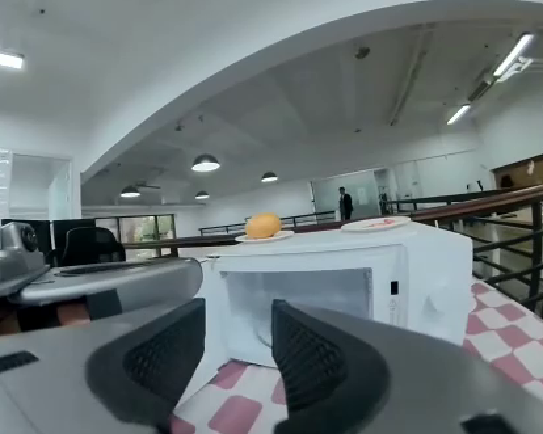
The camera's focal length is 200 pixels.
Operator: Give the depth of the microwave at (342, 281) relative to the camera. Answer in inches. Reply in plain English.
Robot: The depth of the microwave at (342, 281) is 22.0 in.
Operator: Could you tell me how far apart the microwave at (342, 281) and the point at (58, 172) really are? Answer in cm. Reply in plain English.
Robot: The Euclidean distance from the microwave at (342, 281) to the point at (58, 172) measures 394.4 cm.
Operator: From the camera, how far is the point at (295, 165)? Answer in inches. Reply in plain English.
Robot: In this image, the depth of the point at (295, 165) is roughly 216.2 in.
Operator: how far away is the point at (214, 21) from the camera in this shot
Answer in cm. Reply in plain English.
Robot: The point at (214, 21) appears at a camera distance of 116.9 cm.
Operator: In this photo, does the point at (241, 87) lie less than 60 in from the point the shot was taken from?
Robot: no
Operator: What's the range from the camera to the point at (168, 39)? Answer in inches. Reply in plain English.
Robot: The camera sees the point at (168, 39) at a depth of 53.4 in.
